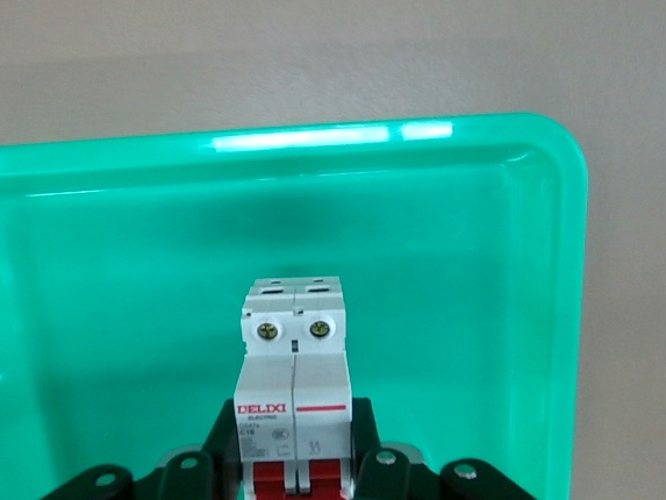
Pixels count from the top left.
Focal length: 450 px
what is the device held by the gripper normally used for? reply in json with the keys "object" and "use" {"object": "circuit breaker", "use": "cutting off the electricity when a circuit is overloaded or shorted"}
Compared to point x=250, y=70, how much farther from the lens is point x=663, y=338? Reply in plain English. About 4.4cm further away.
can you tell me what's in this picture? a black gripper is around a white circuit breaker with red switches, over a shiny green plastic tray on a plain greyish surface.
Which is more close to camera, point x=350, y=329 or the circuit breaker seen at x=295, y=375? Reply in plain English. The circuit breaker seen at x=295, y=375 is closer.
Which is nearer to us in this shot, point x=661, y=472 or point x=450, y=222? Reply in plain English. Point x=450, y=222 is closest.
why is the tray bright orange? the tray isn't orange, it's green.
